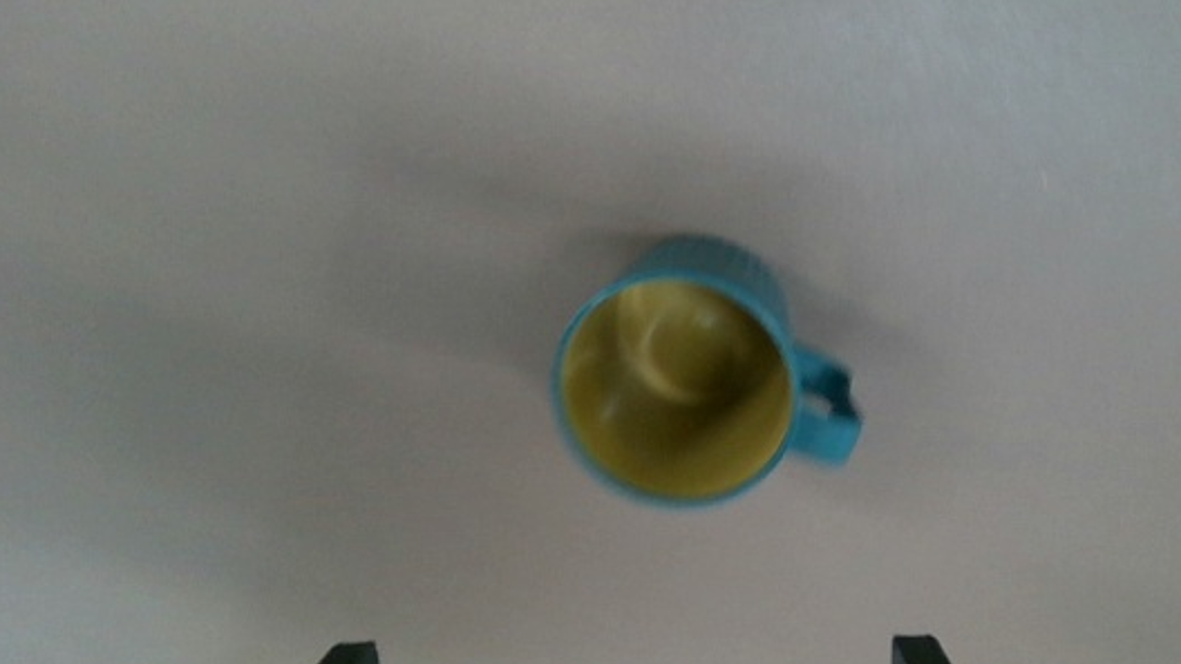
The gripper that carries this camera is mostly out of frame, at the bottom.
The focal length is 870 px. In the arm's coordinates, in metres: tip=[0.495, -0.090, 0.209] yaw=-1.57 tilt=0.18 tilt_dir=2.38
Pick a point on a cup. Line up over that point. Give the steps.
Cup: pixel (678, 396)
Spot straight below the gripper: (723, 365)
Offset right in the picture ≈ -0.018 m
Offset up in the picture ≈ -0.013 m
Picture right, in the arm's axes = (cos(yaw), sin(yaw)) = (cos(-1.57), sin(-1.57)) = (0.001, -1.000)
Picture up, in the arm's axes = (-sin(yaw), cos(yaw)) = (1.000, 0.001)
Move = offset right × picture right + offset up × picture up = -0.018 × (0.001, -1.000) + (-0.013) × (1.000, 0.001) = (-0.013, 0.018) m
Target = tip + move = (0.495, -0.090) + (-0.013, 0.018) = (0.482, -0.072) m
Distance to move = √((-0.013)² + 0.018²) = 0.022 m
Already lined up (within 0.02 m)? 0.022 ≥ 0.02, so no
